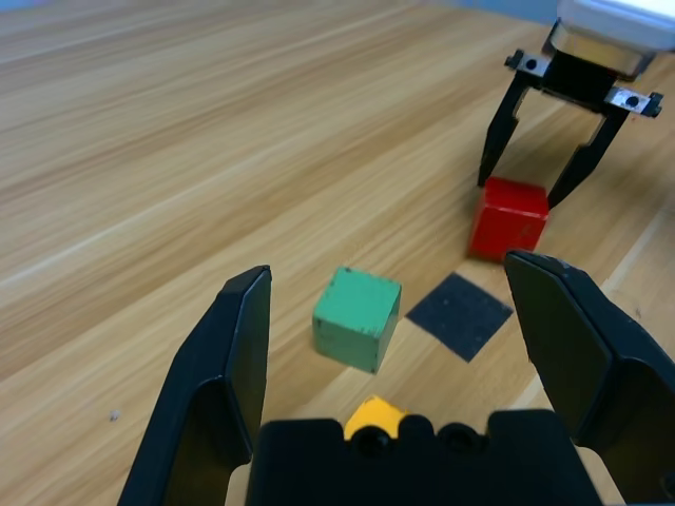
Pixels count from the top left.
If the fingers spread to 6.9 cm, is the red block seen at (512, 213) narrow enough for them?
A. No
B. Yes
B.
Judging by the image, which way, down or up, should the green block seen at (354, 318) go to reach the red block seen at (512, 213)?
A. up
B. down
A.
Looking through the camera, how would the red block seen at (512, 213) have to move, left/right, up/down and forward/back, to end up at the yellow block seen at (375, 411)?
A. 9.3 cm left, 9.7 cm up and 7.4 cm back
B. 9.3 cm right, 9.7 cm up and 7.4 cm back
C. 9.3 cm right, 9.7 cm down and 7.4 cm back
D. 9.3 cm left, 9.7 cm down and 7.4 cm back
D.
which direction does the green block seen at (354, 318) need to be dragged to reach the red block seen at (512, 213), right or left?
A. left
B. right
B.
